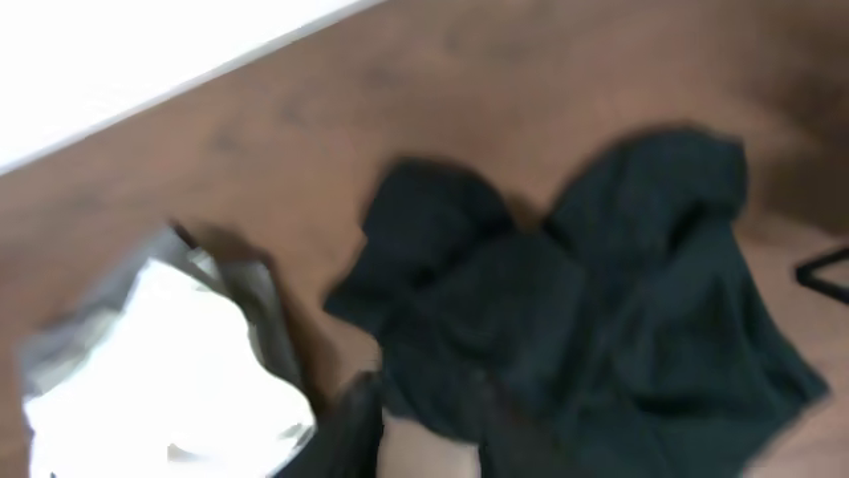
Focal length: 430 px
Query: Left or right: where is the black garment at (600, 310) relative to the jaws? Use a full sentence.
Result: Relative to my fingers, the black garment at (600, 310) is on my right.
Query: Left or right: where is the white garment at (173, 387) relative to the jaws? Use a full sentence.
Result: Relative to my fingers, the white garment at (173, 387) is on my left.
Query: fingertips to the white garment at (173, 387), forward component along the gripper's pointing direction only in mm? A rough figure will do. Use a full sentence.
Result: Only counting the approach direction, the white garment at (173, 387) is forward of the fingertip plane by 191 millimeters.
Query: The black garment at (600, 310) is how far from the camera in mm? A rough figure will do. Use a full sentence.
Result: The black garment at (600, 310) is at a depth of 389 millimeters.
